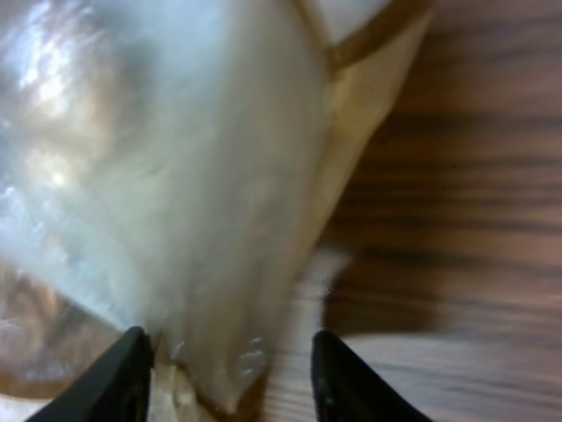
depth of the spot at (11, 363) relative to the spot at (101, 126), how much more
approx. 4 centimetres
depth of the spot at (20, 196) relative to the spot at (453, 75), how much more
approx. 3 centimetres
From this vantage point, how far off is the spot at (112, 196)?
approx. 10 centimetres
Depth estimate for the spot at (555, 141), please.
approx. 8 centimetres
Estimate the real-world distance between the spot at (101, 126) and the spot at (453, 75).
approx. 8 centimetres
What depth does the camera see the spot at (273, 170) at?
approx. 8 centimetres
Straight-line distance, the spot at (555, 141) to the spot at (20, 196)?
approx. 13 centimetres
